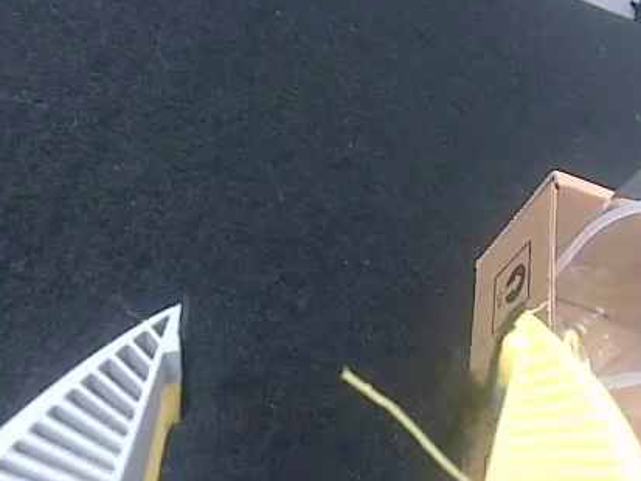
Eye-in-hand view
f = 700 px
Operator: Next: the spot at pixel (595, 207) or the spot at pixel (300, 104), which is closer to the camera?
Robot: The spot at pixel (595, 207)
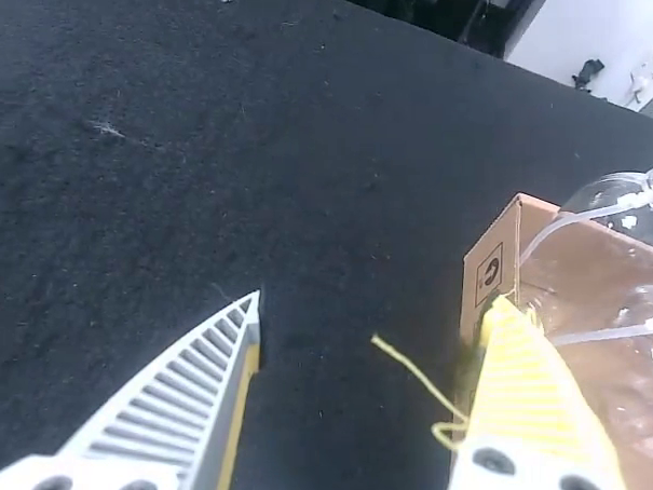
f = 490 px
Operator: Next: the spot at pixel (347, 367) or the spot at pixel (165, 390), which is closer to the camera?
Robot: The spot at pixel (165, 390)
